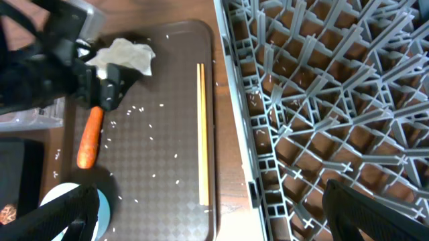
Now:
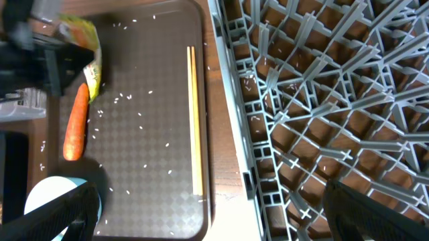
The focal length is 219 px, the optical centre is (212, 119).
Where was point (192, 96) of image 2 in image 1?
[201, 109]
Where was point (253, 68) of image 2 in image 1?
[259, 85]
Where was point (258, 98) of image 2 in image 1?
[263, 113]
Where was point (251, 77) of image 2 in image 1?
[257, 93]
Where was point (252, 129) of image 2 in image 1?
[257, 142]
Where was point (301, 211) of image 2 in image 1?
[304, 220]
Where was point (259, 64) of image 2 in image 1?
[264, 81]
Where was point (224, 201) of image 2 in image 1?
[230, 211]
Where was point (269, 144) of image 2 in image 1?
[273, 157]
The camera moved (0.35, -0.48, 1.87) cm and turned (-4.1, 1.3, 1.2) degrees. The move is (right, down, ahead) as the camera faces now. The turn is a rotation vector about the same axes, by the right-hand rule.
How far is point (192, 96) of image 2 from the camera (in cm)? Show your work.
Match in image 1: (201, 109)
Lens distortion: small
With the camera's turn undone = (201, 109) rotated by (4.1, -1.3, -1.2) degrees = (196, 93)
Disparity in x = 196 − 192 = 4 px, too small to triangulate
Depth by eye ≈ 35.5 cm
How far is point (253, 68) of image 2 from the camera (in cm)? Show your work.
Match in image 1: (259, 85)
Lens distortion: small
With the camera's turn undone = (259, 85) rotated by (4.1, -1.3, -1.2) degrees = (254, 68)
Disparity in x = 254 − 253 = 1 px, too small to triangulate
Depth by eye ≈ 32.8 cm
